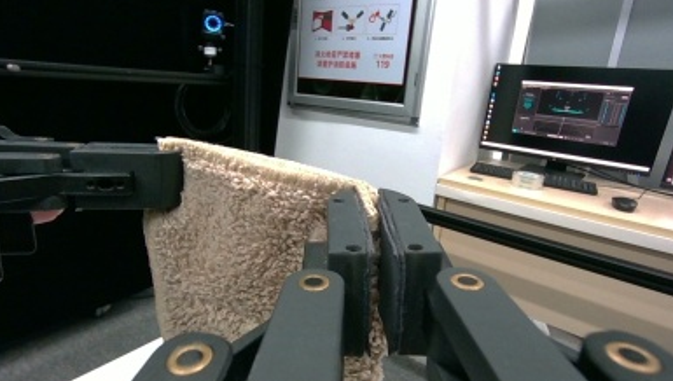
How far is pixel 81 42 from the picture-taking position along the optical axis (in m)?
1.120

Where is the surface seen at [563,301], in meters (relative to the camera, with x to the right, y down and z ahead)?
(0.737, 0.360, 1.221)

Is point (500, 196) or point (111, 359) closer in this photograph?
point (500, 196)

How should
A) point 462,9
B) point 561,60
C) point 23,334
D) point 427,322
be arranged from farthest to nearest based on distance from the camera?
point 561,60 → point 23,334 → point 462,9 → point 427,322

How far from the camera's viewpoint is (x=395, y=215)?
0.095 m

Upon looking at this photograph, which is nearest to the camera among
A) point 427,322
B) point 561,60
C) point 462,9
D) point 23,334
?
point 427,322

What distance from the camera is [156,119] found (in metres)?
1.357

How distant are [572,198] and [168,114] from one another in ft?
4.687

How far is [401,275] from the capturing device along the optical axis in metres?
0.079

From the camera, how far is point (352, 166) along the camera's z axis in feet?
5.117

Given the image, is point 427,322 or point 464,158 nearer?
point 427,322

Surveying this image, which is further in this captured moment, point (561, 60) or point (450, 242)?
point (561, 60)

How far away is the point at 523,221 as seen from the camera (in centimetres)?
121.3

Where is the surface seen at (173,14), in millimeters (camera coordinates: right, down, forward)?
(-563, -609, 1316)

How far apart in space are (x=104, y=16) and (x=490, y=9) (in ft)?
4.297

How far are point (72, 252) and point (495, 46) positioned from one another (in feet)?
5.967

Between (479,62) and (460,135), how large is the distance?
286mm

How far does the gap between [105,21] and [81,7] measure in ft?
0.228

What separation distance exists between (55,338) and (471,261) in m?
1.605

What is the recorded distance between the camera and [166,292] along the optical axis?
0.563 ft

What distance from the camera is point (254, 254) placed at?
0.140 meters

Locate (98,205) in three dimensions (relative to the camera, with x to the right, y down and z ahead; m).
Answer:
(-0.097, 0.006, 0.154)

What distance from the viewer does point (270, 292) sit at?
0.142 meters
